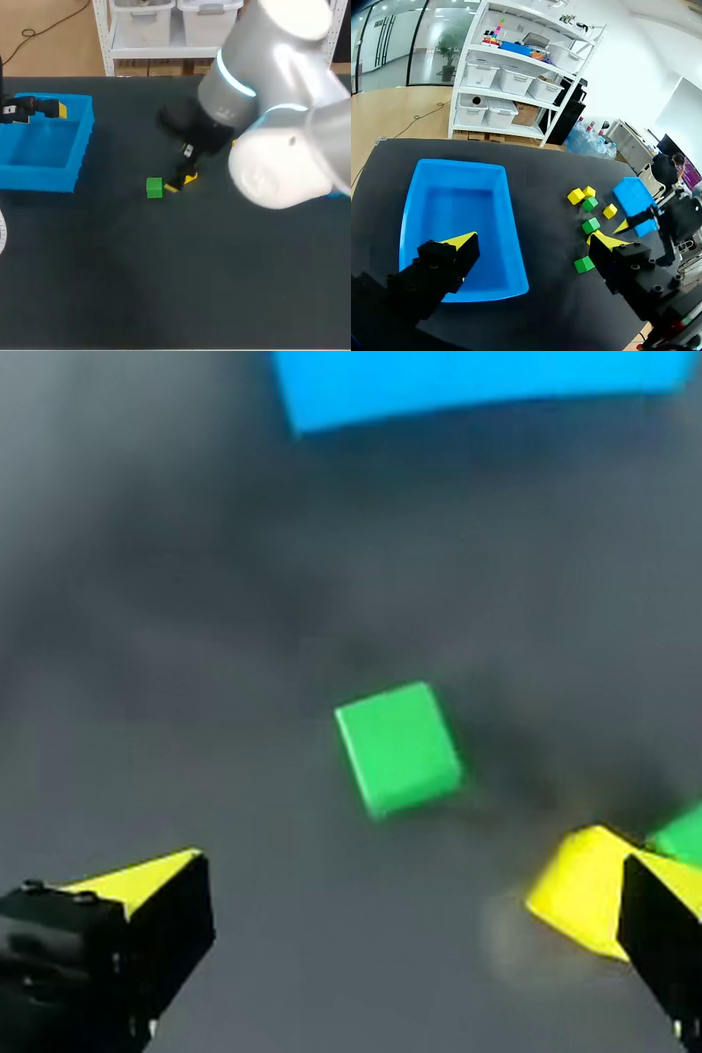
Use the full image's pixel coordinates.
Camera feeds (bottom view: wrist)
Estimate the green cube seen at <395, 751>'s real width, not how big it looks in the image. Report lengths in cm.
The true width of the green cube seen at <395, 751> is 3.0 cm.
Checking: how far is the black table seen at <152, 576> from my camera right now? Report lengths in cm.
The depth of the black table seen at <152, 576> is 21.8 cm.
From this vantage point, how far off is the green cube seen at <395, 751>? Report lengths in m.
The estimated depth of the green cube seen at <395, 751> from the camera is 0.165 m.
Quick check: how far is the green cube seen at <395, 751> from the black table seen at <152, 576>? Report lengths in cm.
Measured point to point, the green cube seen at <395, 751> and the black table seen at <152, 576> are 13.6 cm apart.
